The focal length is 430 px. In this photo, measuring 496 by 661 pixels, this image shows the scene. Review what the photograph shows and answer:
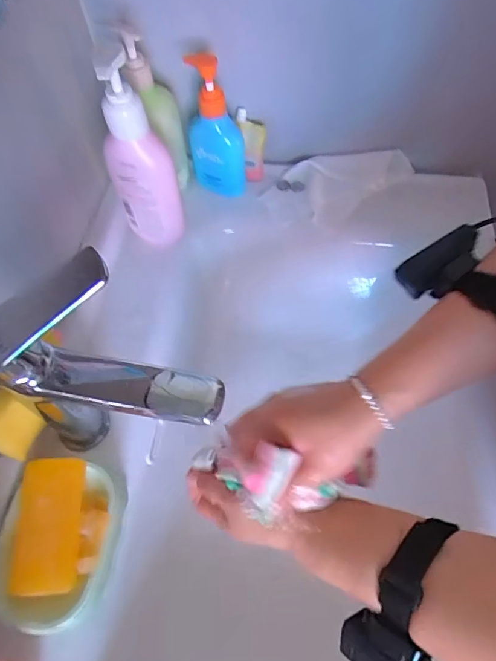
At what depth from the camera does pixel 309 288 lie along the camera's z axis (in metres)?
0.61

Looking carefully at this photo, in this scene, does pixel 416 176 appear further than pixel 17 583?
Yes

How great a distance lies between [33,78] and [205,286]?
0.30 meters

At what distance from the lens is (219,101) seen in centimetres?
50.6

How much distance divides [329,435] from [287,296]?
315 millimetres

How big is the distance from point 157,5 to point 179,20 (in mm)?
34

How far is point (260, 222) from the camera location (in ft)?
1.92

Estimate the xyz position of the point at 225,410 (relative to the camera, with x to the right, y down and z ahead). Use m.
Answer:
(-0.033, 0.118, 0.628)

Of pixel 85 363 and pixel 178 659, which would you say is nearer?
pixel 85 363

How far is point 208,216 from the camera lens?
0.58 meters

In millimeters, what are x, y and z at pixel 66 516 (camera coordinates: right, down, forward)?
(-154, 157, 362)

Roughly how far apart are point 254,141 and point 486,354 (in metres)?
0.41

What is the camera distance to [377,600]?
0.29 meters

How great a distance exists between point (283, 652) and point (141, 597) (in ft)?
0.51

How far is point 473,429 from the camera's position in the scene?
43.4 cm

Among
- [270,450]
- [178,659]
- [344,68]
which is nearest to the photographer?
[270,450]

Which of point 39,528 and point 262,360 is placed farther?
point 262,360

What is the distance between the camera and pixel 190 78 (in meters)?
0.60

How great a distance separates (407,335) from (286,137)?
0.39m

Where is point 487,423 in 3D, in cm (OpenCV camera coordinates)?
(24.0, 9.3, 43.2)

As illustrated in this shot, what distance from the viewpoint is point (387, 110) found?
0.56 metres

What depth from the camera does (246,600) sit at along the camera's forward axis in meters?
0.46

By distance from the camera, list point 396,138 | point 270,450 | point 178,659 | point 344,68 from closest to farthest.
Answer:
point 270,450 < point 178,659 < point 344,68 < point 396,138
